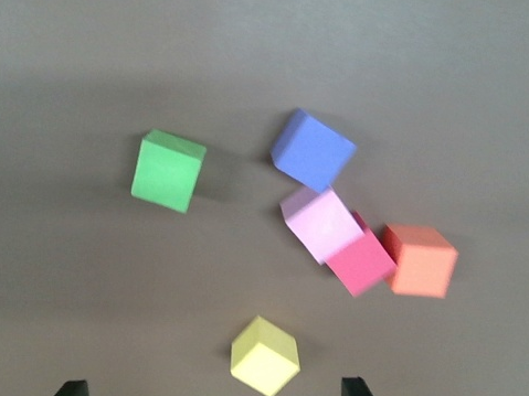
Q: In this shot, which object is farther from the gripper's fingertips, the orange block near x=422, y=253 or the purple block near x=309, y=151?
A: orange block
Q: Ignoring horizontal offset, is the purple block near x=309, y=151 down or up from the pink block near x=319, y=217 in the frame?
A: up
Q: What horizontal direction, left or right, takes the green block near x=169, y=164 to the purple block near x=309, y=151 in this picture?
A: right
Q: which direction does the pink block near x=319, y=217 need to be dragged to reach the orange block near x=422, y=253, right or left?
A: right
